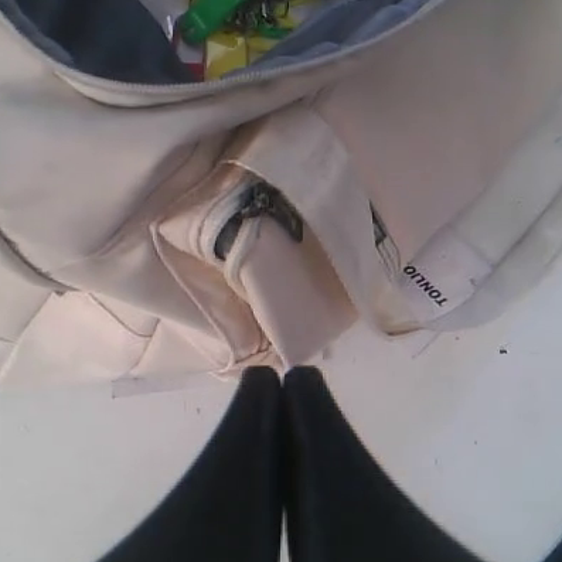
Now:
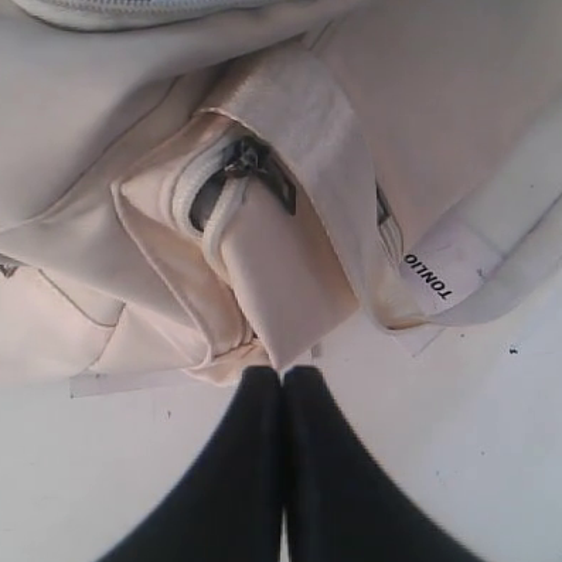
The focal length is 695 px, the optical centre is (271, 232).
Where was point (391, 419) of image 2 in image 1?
[393, 414]
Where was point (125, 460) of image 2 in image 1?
[161, 452]
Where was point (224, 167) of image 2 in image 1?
[241, 210]
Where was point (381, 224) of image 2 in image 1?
[379, 244]
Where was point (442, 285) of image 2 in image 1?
[438, 293]
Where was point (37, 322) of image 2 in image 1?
[84, 334]
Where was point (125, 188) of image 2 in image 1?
[161, 229]
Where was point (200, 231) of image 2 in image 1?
[222, 260]
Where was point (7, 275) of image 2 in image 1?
[59, 295]
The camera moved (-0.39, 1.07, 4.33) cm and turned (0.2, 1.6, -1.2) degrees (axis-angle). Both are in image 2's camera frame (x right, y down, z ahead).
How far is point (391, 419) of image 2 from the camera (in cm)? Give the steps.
Same point in image 1: (393, 414)
Lens distortion: small
Corrected for the turn = (393, 414) rotated by (-0.2, -1.6, 1.2) degrees = (369, 418)
Disparity in x = 369 - 391 = -22 px
Pixels from centre = 369 - 271 = 98 px
Depth = (focal length * move right - pixels from centre * move ahead) / disparity = (695 * (-0.39) - 98 * 4.33) / (-22) = (-271.05 - 424.34) / (-22) = -695.39 / (-22) = 31.6 cm
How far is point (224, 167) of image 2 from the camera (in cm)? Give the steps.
Same point in image 1: (241, 210)
Lens distortion: small
Corrected for the turn = (241, 210) rotated by (-0.2, -1.6, 1.2) degrees = (222, 212)
Disparity in y = 212 - 167 = 45 px
Pixels from centre = 212 - 232 = -20 px
Depth = (focal length * move down - pixels from centre * move ahead) / disparity = (695 * 1.07 - (-20) * 4.33) / 45 = (743.65 - (-86.6)) / 45 = 830.25 / 45 = 18.4 cm
